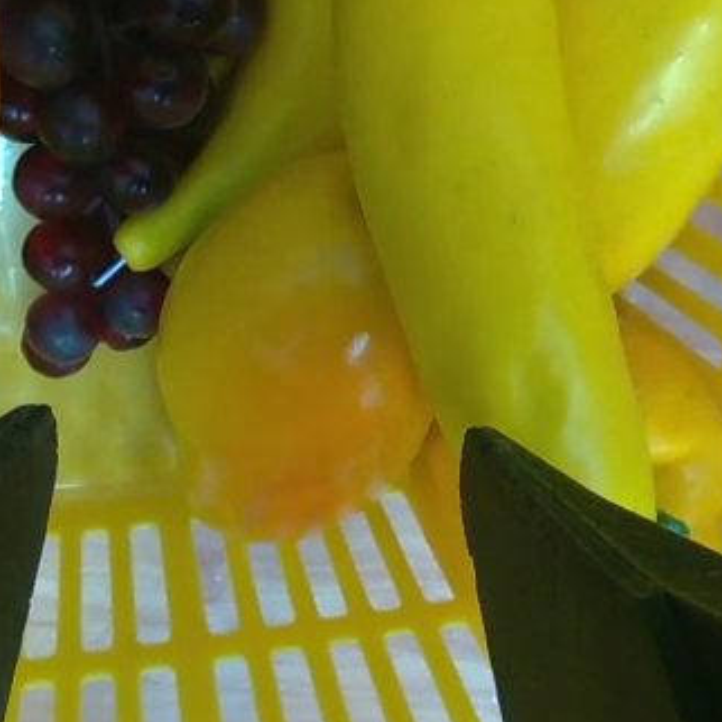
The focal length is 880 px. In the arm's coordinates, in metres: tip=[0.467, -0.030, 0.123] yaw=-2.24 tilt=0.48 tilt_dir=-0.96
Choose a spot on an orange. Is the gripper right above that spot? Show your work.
Orange: pixel (279, 348)
Going straight down, the gripper lands at: (232, 345)
Offset right in the picture ≈ 0.009 m
Offset up in the picture ≈ 0.000 m
Picture right, in the arm's axes = (cos(yaw), sin(yaw)) = (cos(-2.24), sin(-2.24)) = (-0.620, -0.784)
Picture up, in the arm's axes = (-sin(yaw), cos(yaw)) = (0.784, -0.620)
Move = offset right × picture right + offset up × picture up = 0.009 × (-0.620, -0.784) + 0.000 × (0.784, -0.620) = (-0.006, -0.007) m
New position = tip + move = (0.467, -0.030) + (-0.006, -0.007) = (0.461, -0.037) m
Distance to move = √((-0.006)² + (-0.007)²) = 0.009 m
Lined up (within 0.02 m)? 0.009 < 0.02, so yes
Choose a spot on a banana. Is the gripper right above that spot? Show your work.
Banana: pixel (480, 158)
Going straight down, the gripper lands at: (232, 345)
Offset right in the picture ≈ 0.036 m
Offset up in the picture ≈ 0.045 m
Picture right, in the arm's axes = (cos(yaw), sin(yaw)) = (cos(-2.24), sin(-2.24)) = (-0.620, -0.784)
Picture up, in the arm's axes = (-sin(yaw), cos(yaw)) = (0.784, -0.620)
Move = offset right × picture right + offset up × picture up = 0.036 × (-0.620, -0.784) + 0.045 × (0.784, -0.620) = (0.013, -0.056) m
New position = tip + move = (0.467, -0.030) + (0.013, -0.056) = (0.480, -0.086) m
Distance to move = √(0.013² + (-0.056)²) = 0.057 m
Lined up (within 0.02 m)? 0.057 ≥ 0.02, so no
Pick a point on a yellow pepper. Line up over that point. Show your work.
Yellow pepper: pixel (682, 23)
Going straight down, the gripper lands at: (232, 345)
Offset right in the picture ≈ 0.078 m
Offset up in the picture ≈ 0.064 m
Picture right, in the arm's axes = (cos(yaw), sin(yaw)) = (cos(-2.24), sin(-2.24)) = (-0.620, -0.784)
Picture up, in the arm's axes = (-sin(yaw), cos(yaw)) = (0.784, -0.620)
Move = offset right × picture right + offset up × picture up = 0.078 × (-0.620, -0.784) + 0.064 × (0.784, -0.620) = (0.002, -0.101) m
New position = tip + move = (0.467, -0.030) + (0.002, -0.101) = (0.469, -0.131) m
Distance to move = √(0.002² + (-0.101)²) = 0.101 m
Lined up to begin with (within 0.02 m)? 0.101 ≥ 0.02, so no
